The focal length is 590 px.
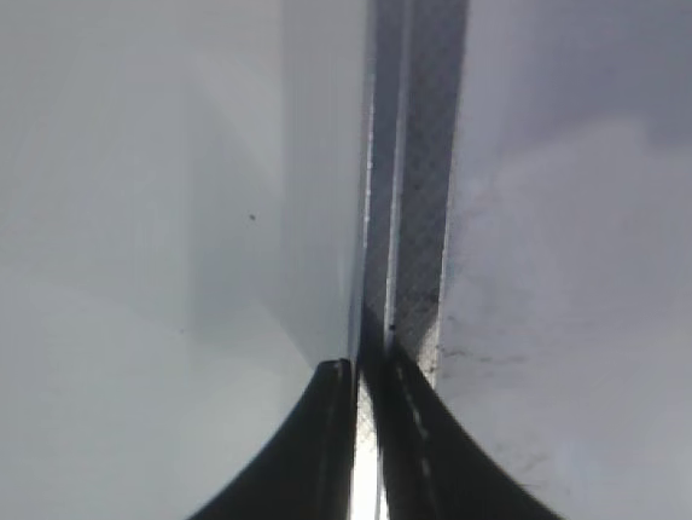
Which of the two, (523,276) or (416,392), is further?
(523,276)

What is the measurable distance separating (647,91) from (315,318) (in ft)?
0.293

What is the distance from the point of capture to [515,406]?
0.460ft

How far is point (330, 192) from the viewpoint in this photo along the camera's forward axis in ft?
0.444

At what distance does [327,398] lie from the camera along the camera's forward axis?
0.325ft

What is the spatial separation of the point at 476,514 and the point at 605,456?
0.340 ft

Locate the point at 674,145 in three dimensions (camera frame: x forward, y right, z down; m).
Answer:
(0.129, 0.072, -0.025)

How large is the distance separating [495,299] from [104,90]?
0.318 feet

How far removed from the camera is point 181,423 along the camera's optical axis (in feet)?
0.499

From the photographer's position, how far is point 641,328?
140mm

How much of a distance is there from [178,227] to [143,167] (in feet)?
0.050

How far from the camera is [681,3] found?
4.81 inches

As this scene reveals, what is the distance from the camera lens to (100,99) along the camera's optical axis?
0.129 m

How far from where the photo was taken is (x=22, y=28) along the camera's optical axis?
0.408ft

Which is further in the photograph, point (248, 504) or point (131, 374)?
point (131, 374)

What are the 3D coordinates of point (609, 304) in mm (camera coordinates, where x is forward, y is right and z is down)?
(138, 61, 10)

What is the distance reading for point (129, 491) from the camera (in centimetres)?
15.7

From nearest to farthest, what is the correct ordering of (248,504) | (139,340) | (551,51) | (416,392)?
(248,504) < (416,392) < (551,51) < (139,340)

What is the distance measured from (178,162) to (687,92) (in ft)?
0.368

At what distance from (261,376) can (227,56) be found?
7.6 centimetres

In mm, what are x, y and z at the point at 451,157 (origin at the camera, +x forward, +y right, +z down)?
(122, 22, -21)

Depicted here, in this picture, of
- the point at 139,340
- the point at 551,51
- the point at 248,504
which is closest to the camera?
the point at 248,504

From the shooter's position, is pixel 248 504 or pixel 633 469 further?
pixel 633 469
